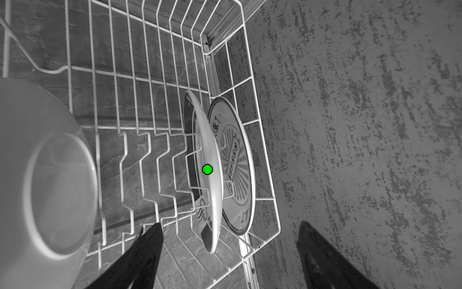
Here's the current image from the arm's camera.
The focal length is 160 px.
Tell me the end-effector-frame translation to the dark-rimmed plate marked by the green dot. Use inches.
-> left 1 in, then up 0 in, then forward 2 in
